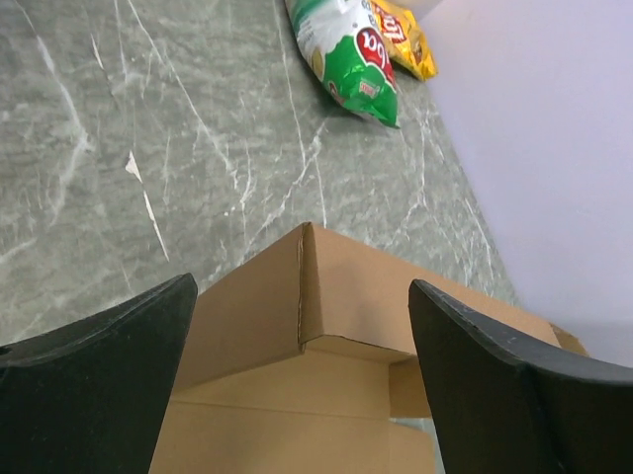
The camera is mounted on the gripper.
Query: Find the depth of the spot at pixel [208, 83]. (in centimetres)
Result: The depth is 40.7 cm.
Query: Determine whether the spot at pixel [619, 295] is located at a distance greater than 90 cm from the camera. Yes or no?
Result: no
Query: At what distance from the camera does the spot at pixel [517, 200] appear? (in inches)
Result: Around 28.0 in.
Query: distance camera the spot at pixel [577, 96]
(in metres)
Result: Around 0.619 m.
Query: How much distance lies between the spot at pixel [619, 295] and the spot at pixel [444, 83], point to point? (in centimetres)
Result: About 49.1 cm.
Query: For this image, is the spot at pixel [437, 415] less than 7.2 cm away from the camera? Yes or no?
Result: no
